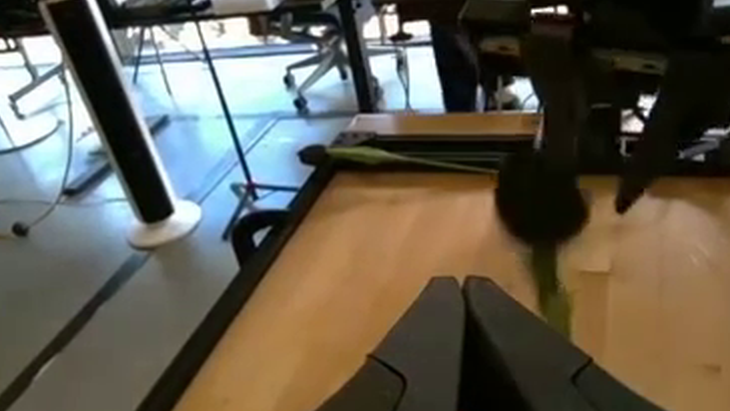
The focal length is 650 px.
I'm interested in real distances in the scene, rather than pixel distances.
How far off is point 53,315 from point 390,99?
1.603 meters

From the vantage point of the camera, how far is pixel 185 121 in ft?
11.217

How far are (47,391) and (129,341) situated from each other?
0.866ft

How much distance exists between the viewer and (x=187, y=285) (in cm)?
226.5

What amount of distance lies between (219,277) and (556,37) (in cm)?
205.5

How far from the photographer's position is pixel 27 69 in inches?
157.16

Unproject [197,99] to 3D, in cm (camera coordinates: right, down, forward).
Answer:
(-92.6, -59.2, 364.9)

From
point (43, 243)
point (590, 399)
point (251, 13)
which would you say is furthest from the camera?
point (43, 243)

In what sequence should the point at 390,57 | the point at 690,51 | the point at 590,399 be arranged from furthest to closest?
the point at 390,57, the point at 690,51, the point at 590,399

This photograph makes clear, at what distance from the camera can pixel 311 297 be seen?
70.7 cm

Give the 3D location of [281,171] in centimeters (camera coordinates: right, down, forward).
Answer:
(-34.9, -14.5, 277.3)

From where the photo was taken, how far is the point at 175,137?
3297 mm

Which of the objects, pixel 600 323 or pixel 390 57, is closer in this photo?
pixel 600 323

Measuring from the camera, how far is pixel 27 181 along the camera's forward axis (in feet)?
10.483

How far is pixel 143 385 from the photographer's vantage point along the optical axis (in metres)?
1.901

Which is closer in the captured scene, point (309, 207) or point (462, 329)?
point (462, 329)

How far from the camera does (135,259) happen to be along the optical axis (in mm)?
2462

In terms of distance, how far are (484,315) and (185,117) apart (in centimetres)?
354.9

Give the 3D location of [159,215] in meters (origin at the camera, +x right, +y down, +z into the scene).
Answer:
(-0.793, 0.038, 2.550)

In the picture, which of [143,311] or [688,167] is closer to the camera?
[688,167]

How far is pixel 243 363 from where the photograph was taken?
25.31 inches

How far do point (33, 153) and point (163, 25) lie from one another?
5.430ft

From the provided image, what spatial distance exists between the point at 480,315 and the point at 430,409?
2.7 cm
